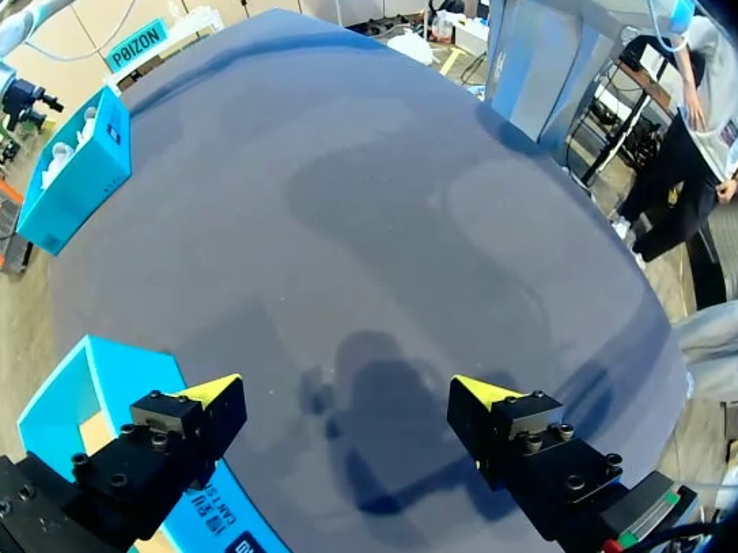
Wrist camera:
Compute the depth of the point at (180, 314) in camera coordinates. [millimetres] 315 millimetres
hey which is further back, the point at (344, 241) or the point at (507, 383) the point at (344, 241)
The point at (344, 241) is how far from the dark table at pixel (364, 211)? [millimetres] 49 millimetres
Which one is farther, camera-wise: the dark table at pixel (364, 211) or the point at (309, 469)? the dark table at pixel (364, 211)
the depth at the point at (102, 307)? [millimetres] 319 millimetres
